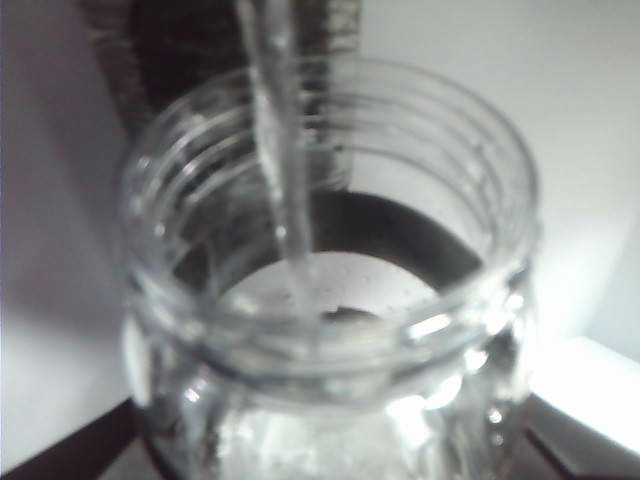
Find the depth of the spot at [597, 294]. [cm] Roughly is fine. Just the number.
22
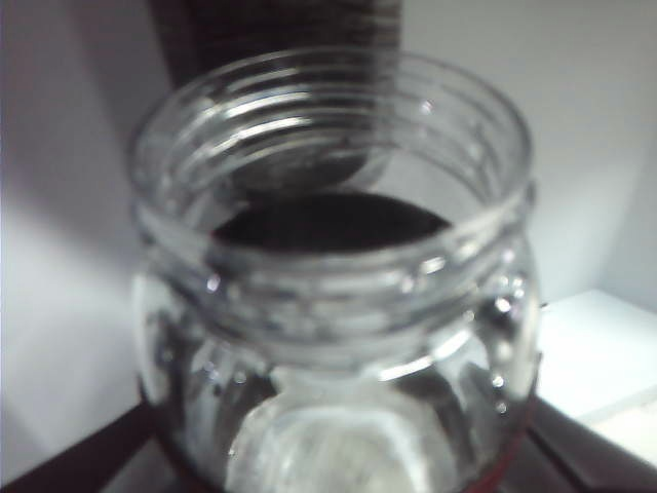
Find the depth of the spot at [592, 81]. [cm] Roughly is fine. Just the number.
17
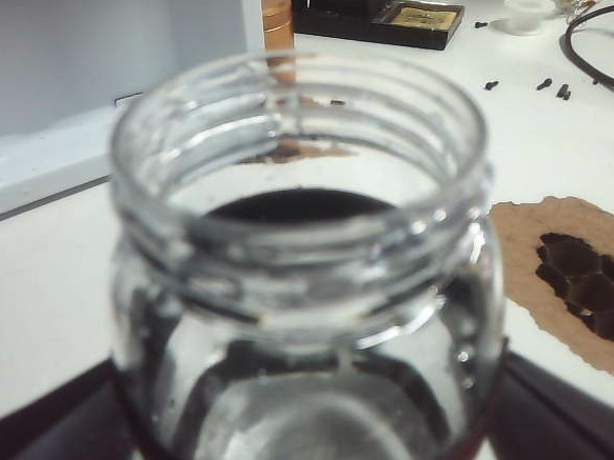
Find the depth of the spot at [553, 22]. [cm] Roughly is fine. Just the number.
44
